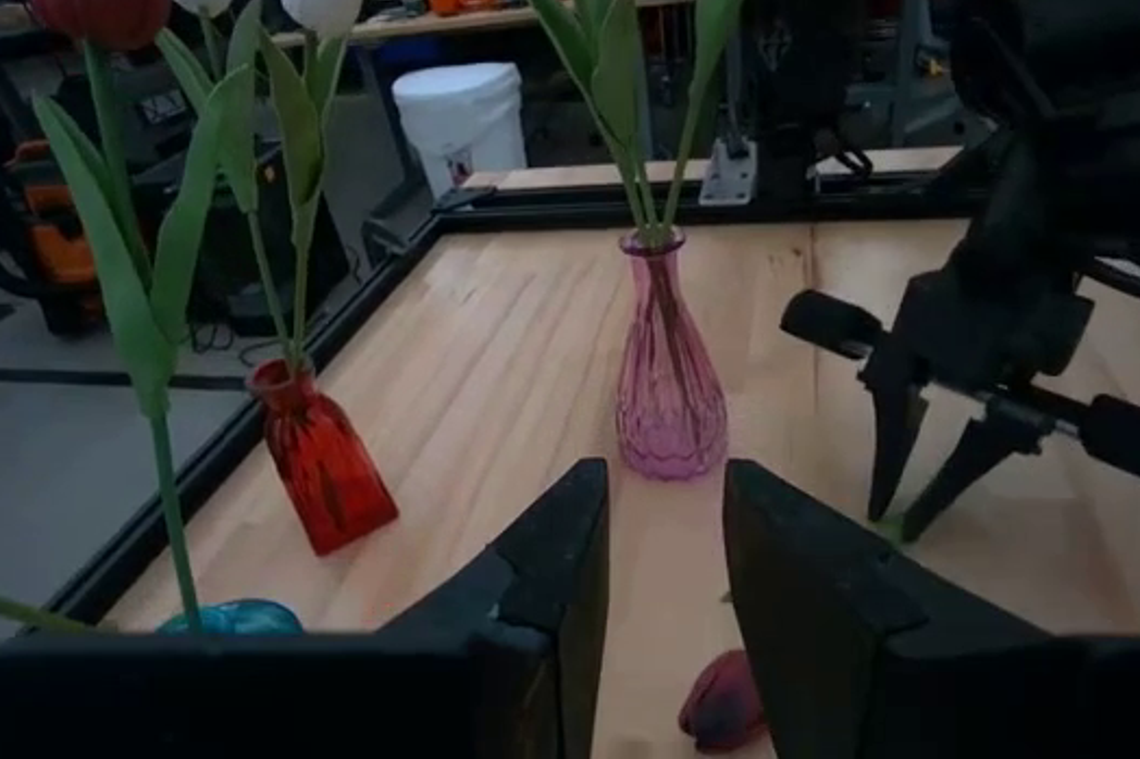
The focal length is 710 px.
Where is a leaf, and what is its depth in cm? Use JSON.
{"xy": [144, 349], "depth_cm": 22.5}
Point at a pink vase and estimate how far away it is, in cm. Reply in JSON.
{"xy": [673, 407], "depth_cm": 40.2}
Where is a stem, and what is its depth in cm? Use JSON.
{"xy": [175, 520], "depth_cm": 24.2}
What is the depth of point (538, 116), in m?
3.263
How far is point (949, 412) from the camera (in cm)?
43.7
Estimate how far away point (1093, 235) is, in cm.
28.1
